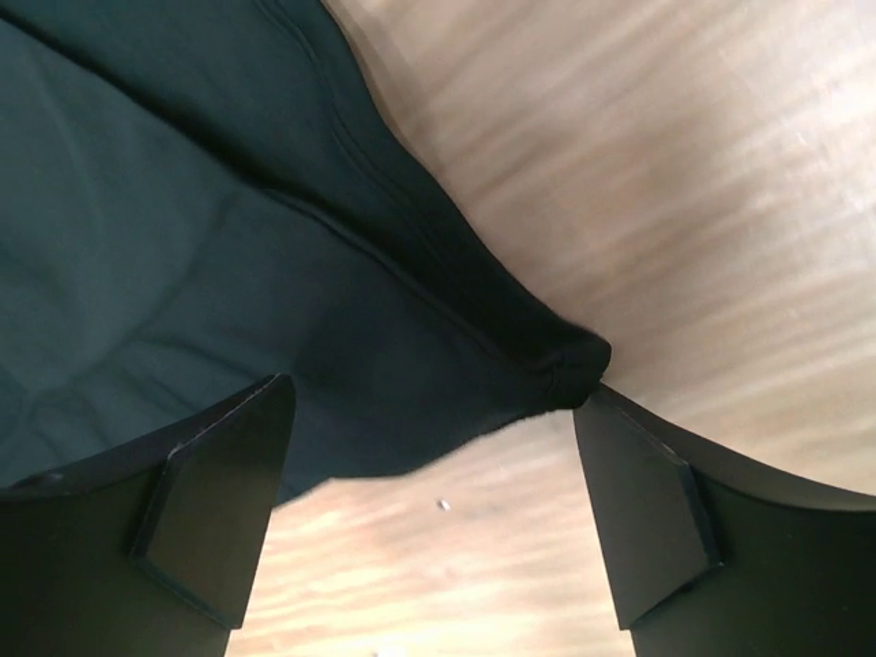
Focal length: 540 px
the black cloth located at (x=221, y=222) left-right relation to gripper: left
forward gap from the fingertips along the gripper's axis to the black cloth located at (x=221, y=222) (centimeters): 4.7
